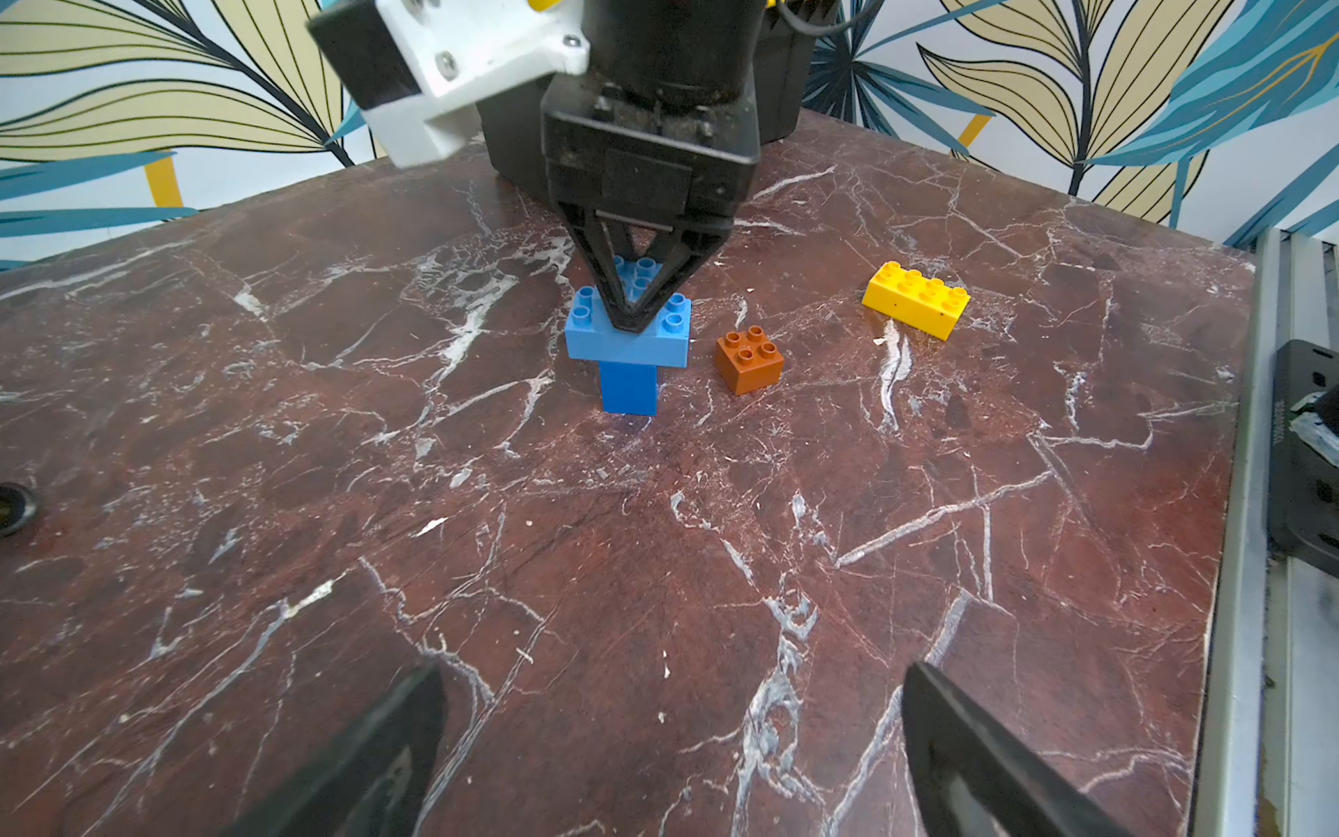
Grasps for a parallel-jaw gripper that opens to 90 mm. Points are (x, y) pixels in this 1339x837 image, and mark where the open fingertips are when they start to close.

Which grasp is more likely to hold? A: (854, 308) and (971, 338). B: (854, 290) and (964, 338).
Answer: B

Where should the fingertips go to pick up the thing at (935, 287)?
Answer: [[855, 294], [969, 319]]

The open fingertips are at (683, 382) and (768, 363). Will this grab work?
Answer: No

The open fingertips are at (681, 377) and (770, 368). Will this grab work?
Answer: No

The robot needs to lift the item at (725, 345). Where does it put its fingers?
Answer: [[746, 326], [750, 419]]

